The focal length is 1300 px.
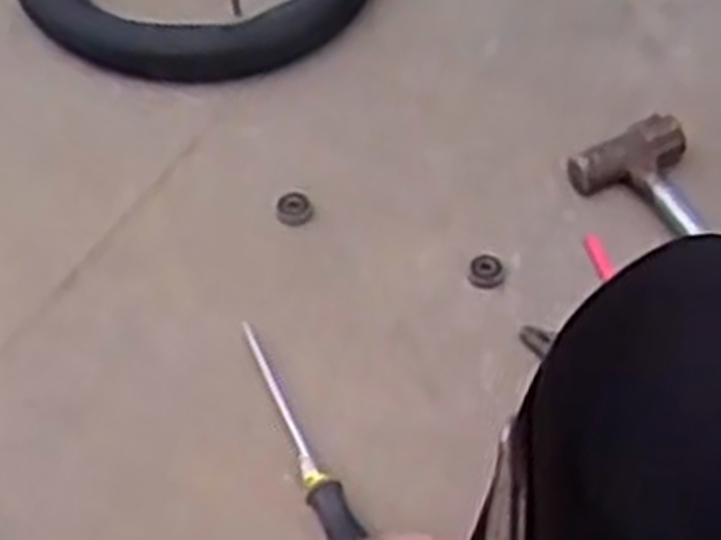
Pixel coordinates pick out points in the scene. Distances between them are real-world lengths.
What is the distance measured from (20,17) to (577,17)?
1.628 ft

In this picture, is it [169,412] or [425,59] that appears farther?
[425,59]

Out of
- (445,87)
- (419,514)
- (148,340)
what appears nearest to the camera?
(419,514)

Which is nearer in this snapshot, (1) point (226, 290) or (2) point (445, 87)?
(1) point (226, 290)

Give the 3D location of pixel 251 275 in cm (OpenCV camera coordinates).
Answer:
(-8.2, 0.4, 99.2)

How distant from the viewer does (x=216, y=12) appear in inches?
48.32

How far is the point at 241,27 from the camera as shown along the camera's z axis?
1111 millimetres

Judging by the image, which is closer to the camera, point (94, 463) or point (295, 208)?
point (94, 463)

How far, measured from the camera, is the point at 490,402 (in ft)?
2.999

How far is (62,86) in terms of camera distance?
45.16 inches

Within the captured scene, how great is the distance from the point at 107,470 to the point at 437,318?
0.260 meters

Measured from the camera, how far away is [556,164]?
1.065m

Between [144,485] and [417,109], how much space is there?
397 millimetres

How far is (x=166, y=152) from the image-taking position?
1092 millimetres

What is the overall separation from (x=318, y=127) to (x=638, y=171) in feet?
0.872

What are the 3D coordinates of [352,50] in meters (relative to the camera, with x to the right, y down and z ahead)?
(-0.007, -0.191, 1.126)

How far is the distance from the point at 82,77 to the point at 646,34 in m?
0.501

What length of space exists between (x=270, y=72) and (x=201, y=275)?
23.2 centimetres

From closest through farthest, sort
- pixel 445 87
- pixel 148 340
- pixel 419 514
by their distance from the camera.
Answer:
pixel 419 514
pixel 148 340
pixel 445 87

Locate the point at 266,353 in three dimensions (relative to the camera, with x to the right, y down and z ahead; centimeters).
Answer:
(-6.7, 6.1, 95.3)

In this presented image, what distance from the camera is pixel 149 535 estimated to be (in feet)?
2.920

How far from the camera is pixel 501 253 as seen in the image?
1019 mm

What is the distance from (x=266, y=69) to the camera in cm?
113.1
